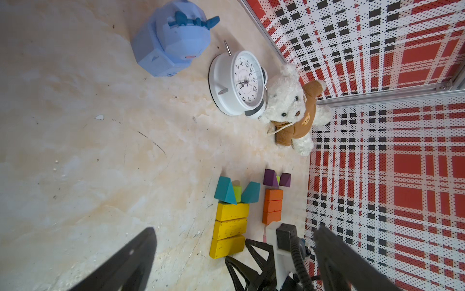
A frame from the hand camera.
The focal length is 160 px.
To be level with the short yellow block at pixel (228, 211), the gripper must still advance 173 mm.
Lining up the fingers on the small yellow block at pixel (226, 246) means moving them 16 mm to the left and 228 mm down.
Measured against the claw, the short yellow block at pixel (228, 211) lies left.
